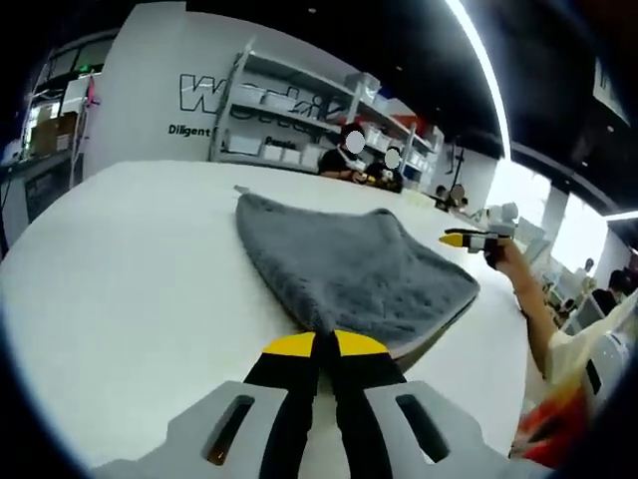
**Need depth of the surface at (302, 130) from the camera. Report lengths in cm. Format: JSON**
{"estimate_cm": 274.3}

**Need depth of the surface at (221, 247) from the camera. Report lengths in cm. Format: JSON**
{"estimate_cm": 23.4}

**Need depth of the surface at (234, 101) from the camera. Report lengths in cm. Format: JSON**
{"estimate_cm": 162.9}

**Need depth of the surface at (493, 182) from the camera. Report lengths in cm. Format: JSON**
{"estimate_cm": 417.4}

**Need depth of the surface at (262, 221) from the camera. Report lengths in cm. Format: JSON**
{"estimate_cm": 29.6}

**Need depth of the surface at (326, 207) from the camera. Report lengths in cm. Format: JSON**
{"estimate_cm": 55.3}

